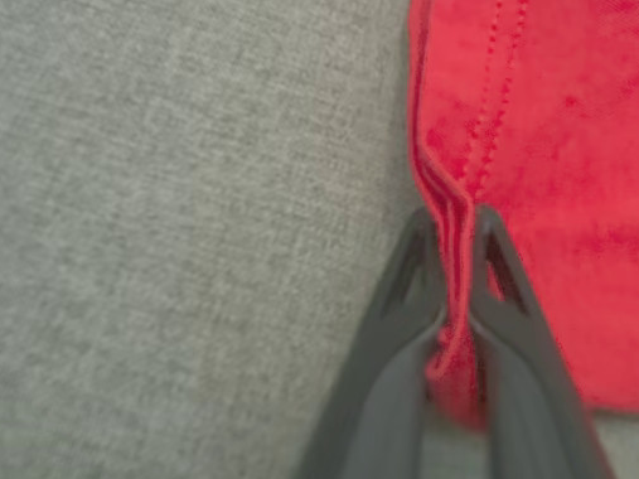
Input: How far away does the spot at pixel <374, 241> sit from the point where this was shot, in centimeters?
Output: Roughly 10 centimeters
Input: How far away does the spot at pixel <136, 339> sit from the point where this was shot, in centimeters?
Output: Roughly 10 centimeters
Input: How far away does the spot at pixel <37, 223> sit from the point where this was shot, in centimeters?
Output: Roughly 10 centimeters
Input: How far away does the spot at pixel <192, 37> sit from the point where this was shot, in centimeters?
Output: Roughly 12 centimeters
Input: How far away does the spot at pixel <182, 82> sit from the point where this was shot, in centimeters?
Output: Roughly 11 centimeters
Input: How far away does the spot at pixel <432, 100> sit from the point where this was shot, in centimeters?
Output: Roughly 12 centimeters
